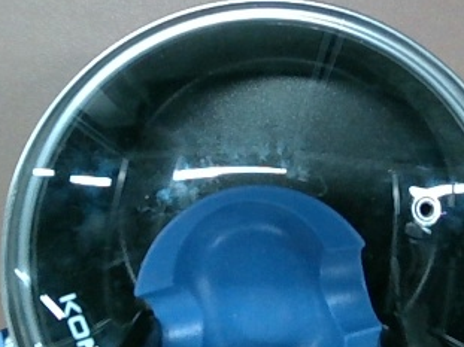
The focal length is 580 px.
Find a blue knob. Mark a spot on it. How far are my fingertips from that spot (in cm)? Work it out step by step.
Where the fingertips would meet: pixel (268, 340), depth ≈ 16.4 cm
Blue knob: pixel (257, 312), depth ≈ 14.3 cm
Forward = object depth - fingertip depth = 14.3 - 16.4 = -2.1 cm
Right of the fingertips ≈ -0.1 cm
Down from the fingertips ≈ -1.5 cm
Total distance = √(forward² + right² + down²) = √((-2.1)² + (-0.1)² + (-1.5)²) = 2.6 cm
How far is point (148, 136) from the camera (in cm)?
20.4
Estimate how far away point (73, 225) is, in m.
0.197
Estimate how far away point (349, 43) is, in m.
0.188
